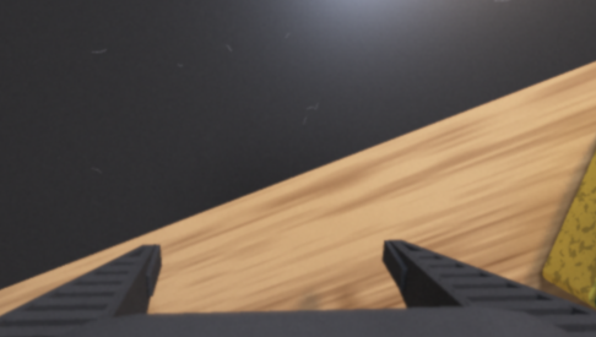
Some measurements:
Could you estimate how far point (161, 150) is from the camera?
[A] 564 mm [B] 317 mm [C] 178 mm [D] 1005 mm
Answer:
C
For this image, determine the depth of point (252, 38).
[A] 111 mm [B] 436 mm [C] 175 mm [D] 276 mm
Answer:
C
For this image, determine the depth of point (187, 222).
[A] 120 mm [B] 79 mm [C] 53 mm [D] 180 mm
Answer:
D
Tell me the distance between the camera and point (160, 234).
[A] 367 mm [B] 180 mm
Answer:
B
Distance of point (193, 152) from the lens?
[A] 73 mm [B] 47 mm [C] 179 mm [D] 114 mm
Answer:
C
the depth at point (350, 26)?
[A] 176 mm [B] 87 mm
Answer:
A
